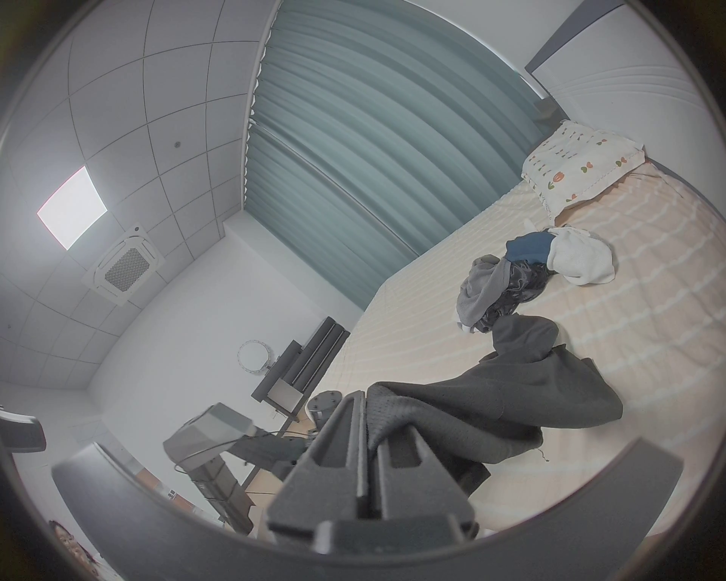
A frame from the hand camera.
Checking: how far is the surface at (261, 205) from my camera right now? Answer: Maybe 2745 millimeters.
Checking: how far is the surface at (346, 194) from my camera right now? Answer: Maybe 1939 millimeters.
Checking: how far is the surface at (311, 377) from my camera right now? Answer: Maybe 2705 millimeters.
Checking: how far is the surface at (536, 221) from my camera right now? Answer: Maybe 572 millimeters.
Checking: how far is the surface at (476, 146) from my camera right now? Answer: Maybe 1085 millimeters.
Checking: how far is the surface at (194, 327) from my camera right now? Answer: Maybe 2482 millimeters.
